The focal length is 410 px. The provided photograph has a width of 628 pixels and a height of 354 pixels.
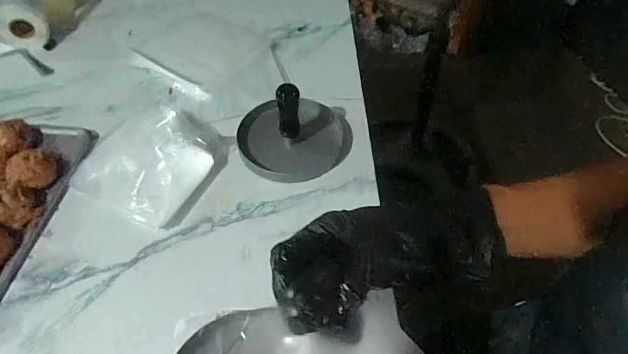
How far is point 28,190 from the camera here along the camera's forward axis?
374 millimetres

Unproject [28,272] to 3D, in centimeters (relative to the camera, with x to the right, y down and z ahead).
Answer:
(-24.2, 8.1, 34.7)

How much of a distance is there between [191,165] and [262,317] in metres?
0.162

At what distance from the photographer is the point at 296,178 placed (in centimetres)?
40.9

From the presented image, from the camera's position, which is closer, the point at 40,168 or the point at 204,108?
the point at 40,168

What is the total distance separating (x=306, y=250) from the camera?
0.851ft

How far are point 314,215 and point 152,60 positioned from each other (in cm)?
29.1

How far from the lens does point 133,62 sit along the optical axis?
1.651ft

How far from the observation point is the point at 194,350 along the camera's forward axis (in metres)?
0.302

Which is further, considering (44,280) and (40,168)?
(40,168)

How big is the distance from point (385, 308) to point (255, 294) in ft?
0.357

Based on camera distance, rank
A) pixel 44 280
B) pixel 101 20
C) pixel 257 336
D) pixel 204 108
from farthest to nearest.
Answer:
pixel 101 20
pixel 204 108
pixel 44 280
pixel 257 336

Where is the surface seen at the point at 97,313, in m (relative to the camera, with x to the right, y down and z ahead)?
(-0.172, 0.108, 0.325)

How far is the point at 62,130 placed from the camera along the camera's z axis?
43.8 centimetres

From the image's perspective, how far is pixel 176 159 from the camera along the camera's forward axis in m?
0.389

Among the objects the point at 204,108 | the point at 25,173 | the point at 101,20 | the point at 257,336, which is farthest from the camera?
the point at 101,20

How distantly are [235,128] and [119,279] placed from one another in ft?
0.633

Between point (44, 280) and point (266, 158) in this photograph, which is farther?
point (266, 158)

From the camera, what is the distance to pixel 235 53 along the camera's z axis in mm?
510

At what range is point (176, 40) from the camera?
1.681ft

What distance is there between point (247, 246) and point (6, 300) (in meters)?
0.195

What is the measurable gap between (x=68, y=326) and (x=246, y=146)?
0.217 m

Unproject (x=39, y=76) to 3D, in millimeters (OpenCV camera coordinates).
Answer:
(-337, -123, 503)
